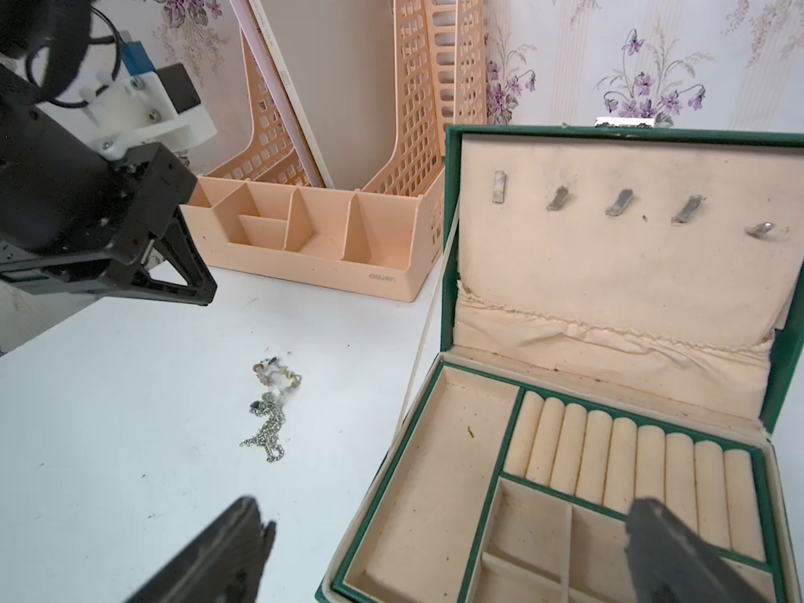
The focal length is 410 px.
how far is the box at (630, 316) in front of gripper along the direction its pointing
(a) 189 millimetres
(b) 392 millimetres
(a) 189 millimetres
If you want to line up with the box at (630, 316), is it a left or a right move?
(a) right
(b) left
(a) right
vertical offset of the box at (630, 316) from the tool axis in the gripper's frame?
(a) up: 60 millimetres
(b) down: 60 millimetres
(b) down: 60 millimetres
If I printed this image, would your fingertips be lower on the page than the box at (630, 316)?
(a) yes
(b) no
(a) yes
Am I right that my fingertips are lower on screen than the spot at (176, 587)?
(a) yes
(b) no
(b) no
